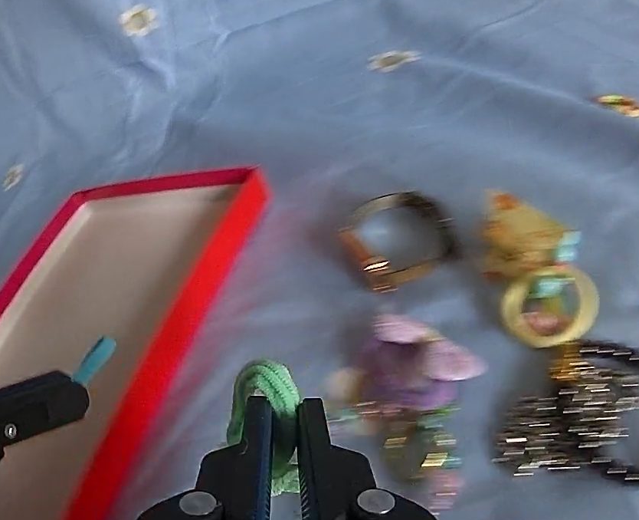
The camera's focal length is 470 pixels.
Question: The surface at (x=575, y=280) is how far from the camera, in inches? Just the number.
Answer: 7.1

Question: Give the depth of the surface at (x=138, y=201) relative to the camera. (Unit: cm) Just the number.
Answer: 38.2

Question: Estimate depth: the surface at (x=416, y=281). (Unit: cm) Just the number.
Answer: 23.4

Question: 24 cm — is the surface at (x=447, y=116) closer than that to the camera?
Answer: Nope

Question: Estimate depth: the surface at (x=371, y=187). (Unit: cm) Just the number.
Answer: 29.3

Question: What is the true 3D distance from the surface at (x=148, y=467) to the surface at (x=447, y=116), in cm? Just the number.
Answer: 28.4

